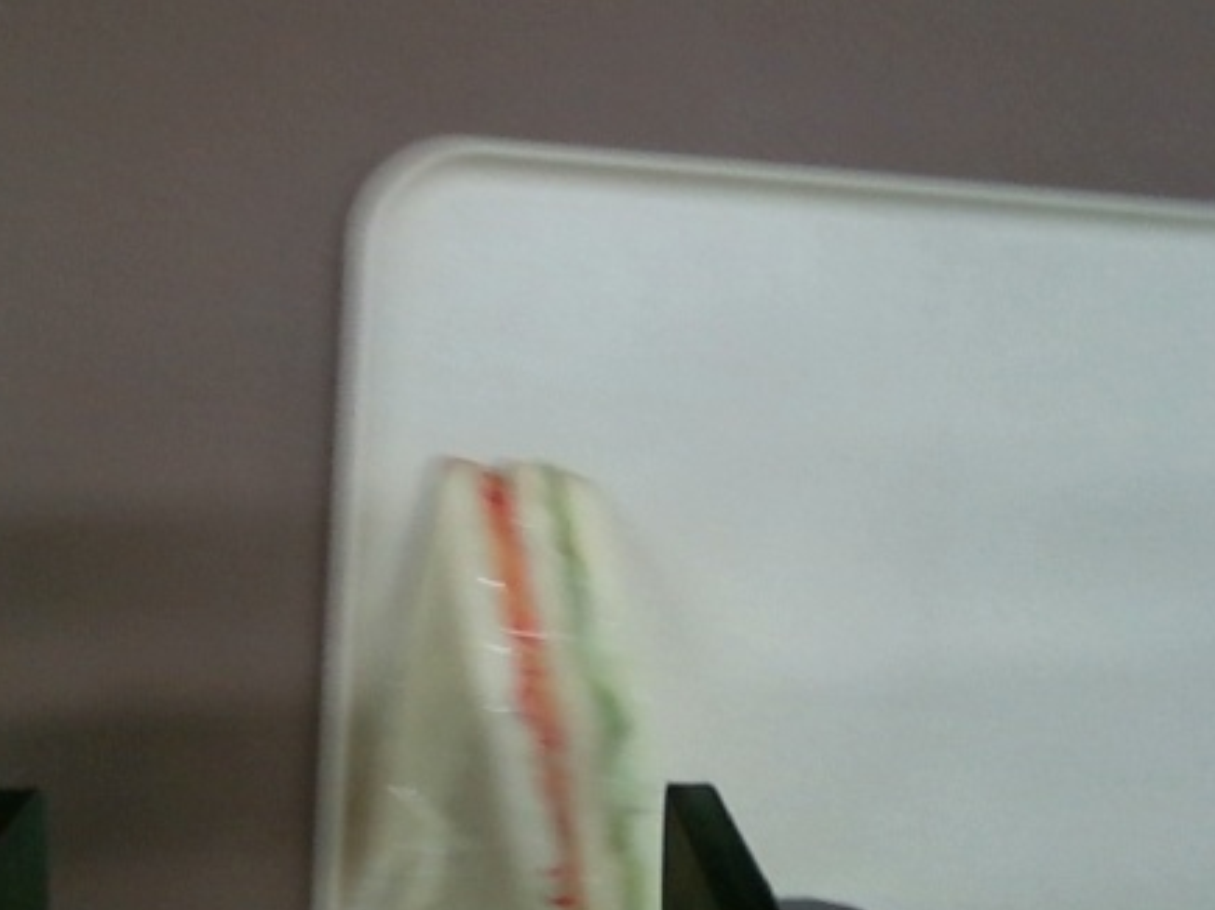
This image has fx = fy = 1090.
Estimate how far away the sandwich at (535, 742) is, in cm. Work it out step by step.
Actual span ≈ 9.2 cm
Edge pixels: (353, 755), (648, 734)
Apparent span = sqrt((648 - 353)^2 + (755 - 734)^2) = 296 px
Depth = focal length * actual span / apparent span = 1090 * 9.2 / 296 = 33.9 cm
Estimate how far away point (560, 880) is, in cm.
31.6
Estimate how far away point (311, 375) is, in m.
0.33
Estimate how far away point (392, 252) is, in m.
0.34
